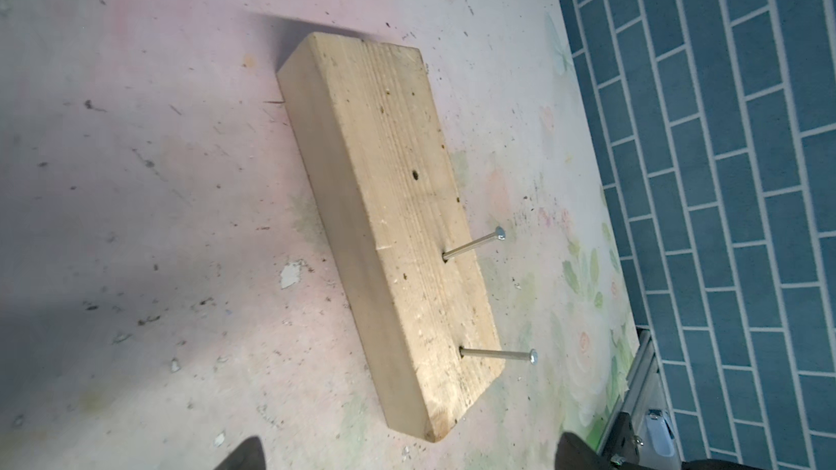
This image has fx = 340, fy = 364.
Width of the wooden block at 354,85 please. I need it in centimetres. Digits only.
8.5
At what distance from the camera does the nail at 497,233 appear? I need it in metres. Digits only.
0.234
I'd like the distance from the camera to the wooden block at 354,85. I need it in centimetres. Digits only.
17.5
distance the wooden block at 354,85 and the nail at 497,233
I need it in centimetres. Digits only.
12.7
